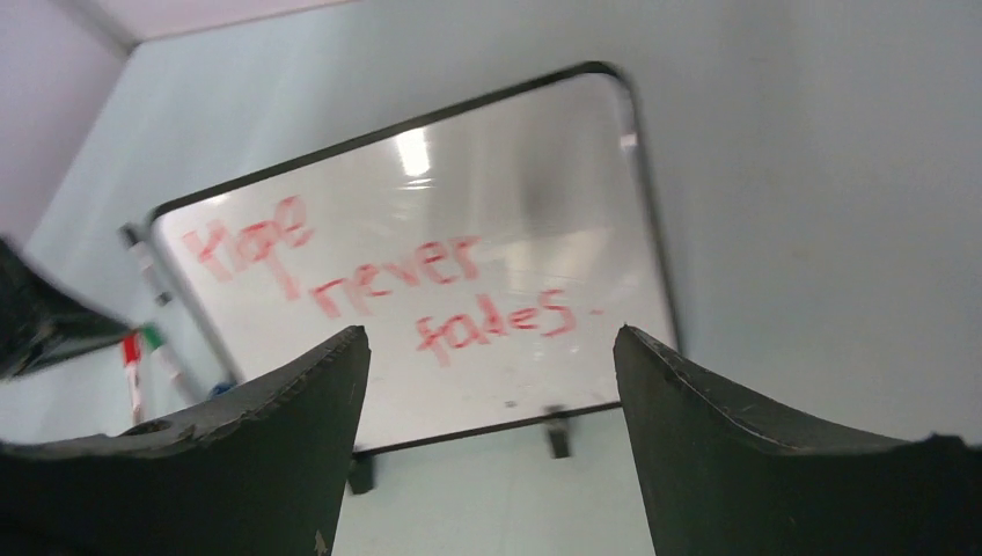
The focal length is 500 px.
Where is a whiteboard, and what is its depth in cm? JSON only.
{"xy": [455, 232], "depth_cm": 28.7}
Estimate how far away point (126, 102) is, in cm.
70.0
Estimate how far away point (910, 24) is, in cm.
39.2
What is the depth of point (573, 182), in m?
0.270
